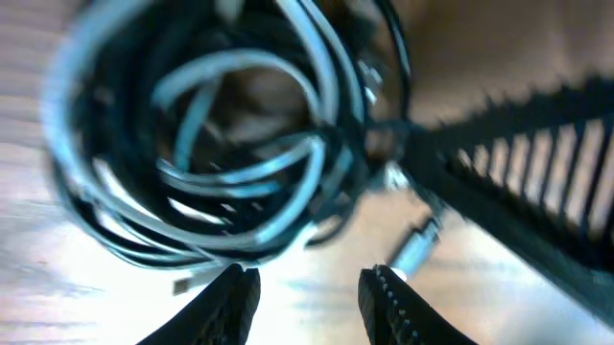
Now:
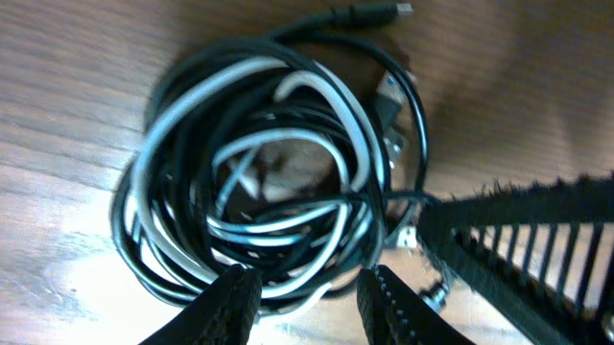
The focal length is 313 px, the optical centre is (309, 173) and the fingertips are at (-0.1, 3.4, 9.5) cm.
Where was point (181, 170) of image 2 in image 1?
[125, 112]
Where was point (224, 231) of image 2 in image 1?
[189, 183]
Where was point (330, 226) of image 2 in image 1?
[306, 168]
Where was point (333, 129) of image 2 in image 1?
[297, 53]
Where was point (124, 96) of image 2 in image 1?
[41, 35]
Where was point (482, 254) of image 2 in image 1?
[474, 180]
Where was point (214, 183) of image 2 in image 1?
[169, 129]
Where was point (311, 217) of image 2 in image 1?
[287, 160]
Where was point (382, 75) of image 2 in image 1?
out of view
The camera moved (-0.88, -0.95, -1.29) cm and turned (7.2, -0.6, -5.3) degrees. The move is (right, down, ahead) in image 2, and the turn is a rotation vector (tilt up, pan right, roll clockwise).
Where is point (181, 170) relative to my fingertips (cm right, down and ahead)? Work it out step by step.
Same point in image 1: (125, 112)
Lens distortion: small
Corrected for the turn = (125, 112) rotated by (-7.2, 0.6, 5.3) degrees = (137, 136)
Parallax in x = 137 - 181 = -44 px
Pixels from centre = 137 - 309 = -172 px
Depth = (focal length * move right - pixels from centre * move ahead) / parallax = (313 * (-0.88) - (-172) * (-1.29)) / (-44) = (-275.44 - 221.88) / (-44) = -497.32 / (-44) = 11.3 cm
Right of the camera = (x - centre x) * depth / focal length = (181 - 309) * 11.3 / 313 = -4.6 cm
Down from the camera = (y - centre y) * depth / focal length = (170 - 173) * 11.3 / 313 = -0.1 cm
Offset = (right, down, depth) - fingertips = (-4.6, -0.1, 11.3) - (-0.1, 3.4, 9.5) = (-4.5, -3.5, 1.8) cm
If I closed now, would that point be between the fingertips? no
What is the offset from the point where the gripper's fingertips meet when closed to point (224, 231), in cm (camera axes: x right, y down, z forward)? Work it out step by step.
Same point in image 1: (189, 183)
Lens distortion: small
Corrected for the turn = (189, 183) rotated by (-7.2, 0.6, 5.3) degrees = (189, 211)
Parallax in x = 189 - 224 = -35 px
Pixels from centre = 189 - 309 = -120 px
Depth = (focal length * move right - pixels from centre * move ahead) / parallax = (313 * (-0.88) - (-120) * (-1.29)) / (-35) = (-275.44 - 154.8) / (-35) = -430.24 / (-35) = 12.3 cm
Right of the camera = (x - centre x) * depth / focal length = (224 - 309) * 12.3 / 313 = -3.3 cm
Down from the camera = (y - centre y) * depth / focal length = (231 - 173) * 12.3 / 313 = 2.3 cm
Offset = (right, down, depth) - fingertips = (-3.3, 2.3, 12.3) - (-0.1, 3.4, 9.5) = (-3.2, -1.1, 2.8) cm
If I closed now, would that point be between the fingertips? no
